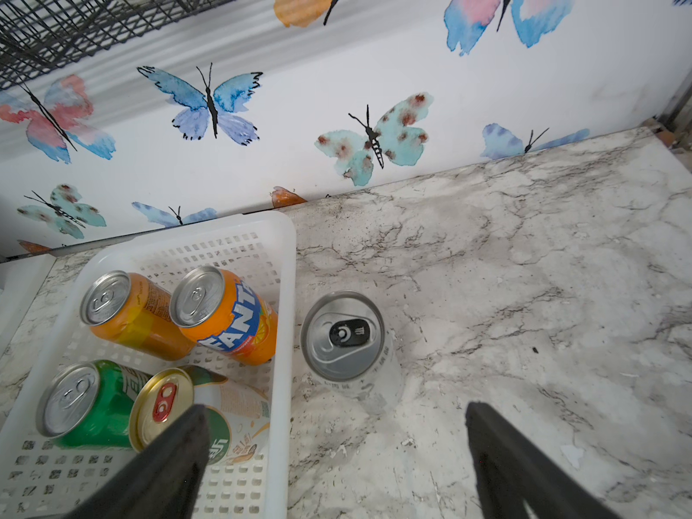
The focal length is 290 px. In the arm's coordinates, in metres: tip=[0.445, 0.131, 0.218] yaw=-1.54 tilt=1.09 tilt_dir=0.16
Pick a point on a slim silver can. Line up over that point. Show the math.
Slim silver can: at (342, 334)
Where the gripper would land: (390, 458)
Gap right in the image ~ -0.009 m
Gap up in the image ~ 0.053 m
Image right, in the arm's axes = (cos(yaw), sin(yaw)) = (cos(-1.54), sin(-1.54)) = (0.031, -1.000)
Image up, in the arm's axes = (-sin(yaw), cos(yaw)) = (1.000, 0.031)
Move = gap right * image right + gap up * image up = -0.009 * (0.031, -1.000) + 0.053 * (1.000, 0.031) = (0.053, 0.011) m
Goal = tip + move = (0.445, 0.131) + (0.053, 0.011) = (0.498, 0.142) m
Length of the move = sqrt(0.053**2 + 0.011**2) = 0.054 m
Lined up before the move (within 0.02 m)? 0.054 >= 0.02, so no
